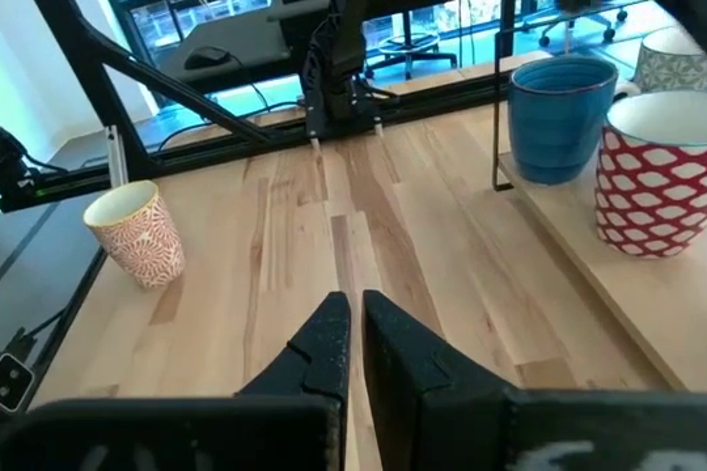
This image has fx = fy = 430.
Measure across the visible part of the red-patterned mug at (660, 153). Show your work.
Real span ≈ 12.5 cm
Edges: (660, 92), (660, 257)
Span in the image = 257 - 92 = 165 px
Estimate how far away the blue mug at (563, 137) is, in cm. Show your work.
Real span ≈ 12.2 cm
Edges: (563, 56), (563, 182)
Span in the image = 182 - 56 = 126 px
Distance from the camera = focal length × real span / span in the image = 430 × 12.2 / 126 = 41.6 cm
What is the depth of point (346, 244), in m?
0.497
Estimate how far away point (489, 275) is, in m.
0.413
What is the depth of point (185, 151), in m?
0.770
